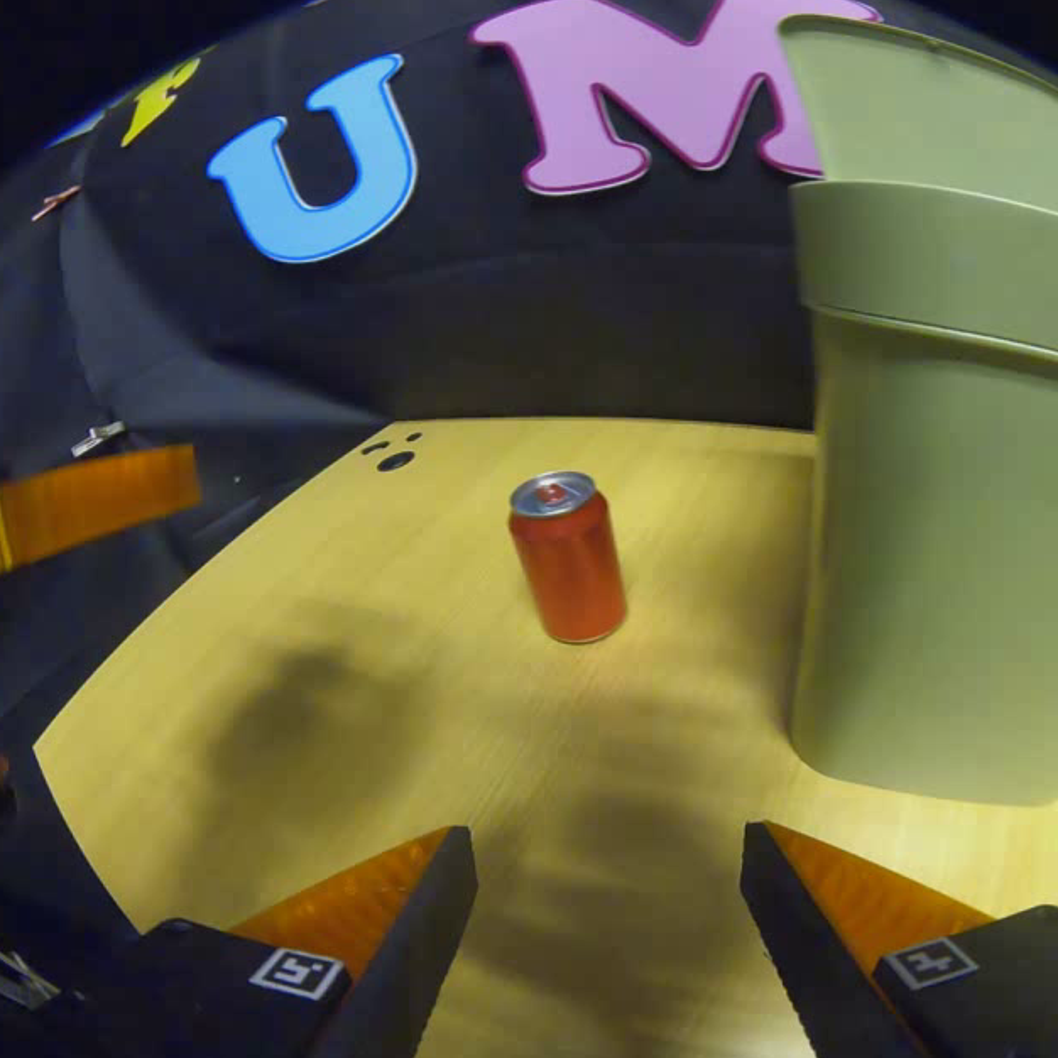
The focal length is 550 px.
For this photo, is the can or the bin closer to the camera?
the bin
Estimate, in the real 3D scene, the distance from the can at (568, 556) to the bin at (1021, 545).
0.243 m
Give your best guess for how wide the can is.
0.059 m
